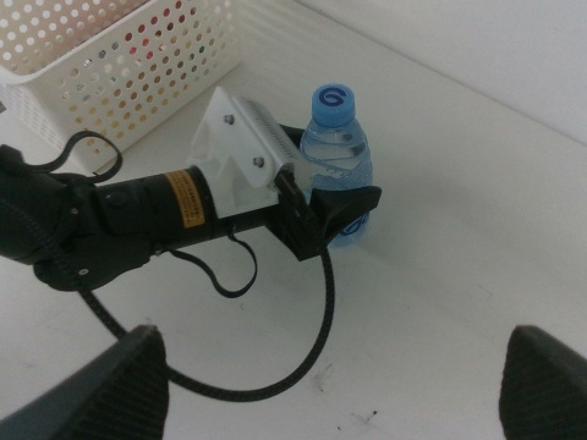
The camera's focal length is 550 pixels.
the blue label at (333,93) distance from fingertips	31.0 centimeters.
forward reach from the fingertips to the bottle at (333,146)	31.9 centimeters.
